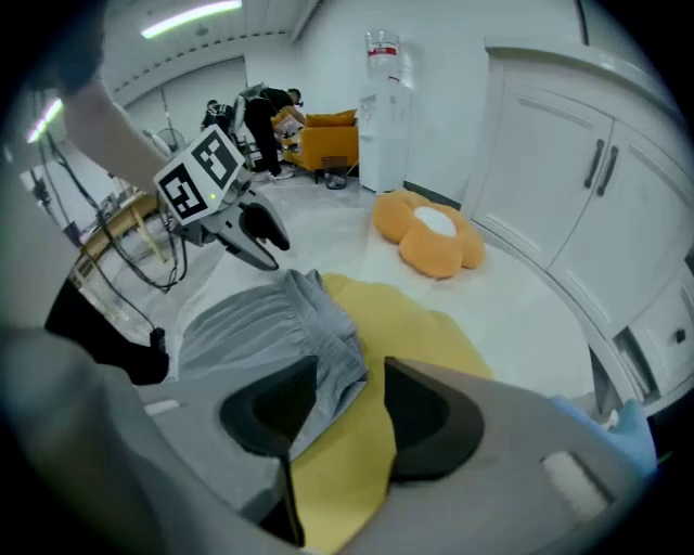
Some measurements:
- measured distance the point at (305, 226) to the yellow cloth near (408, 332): 355 mm.
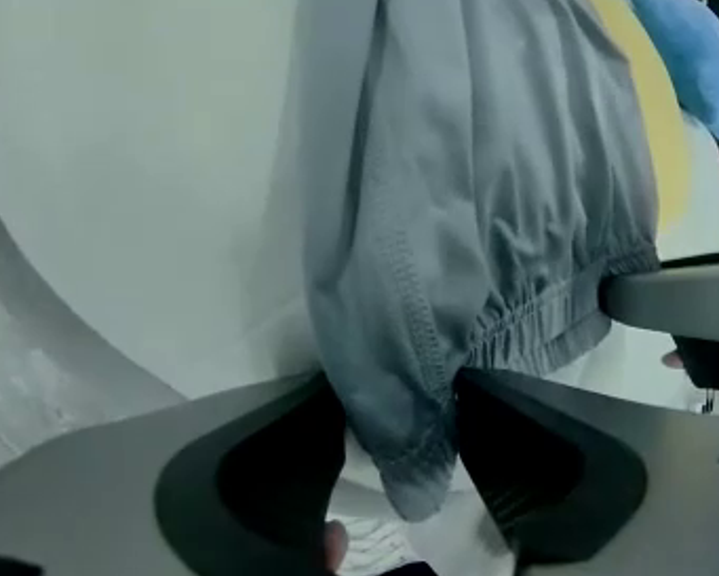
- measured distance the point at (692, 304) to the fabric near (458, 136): 131 mm.
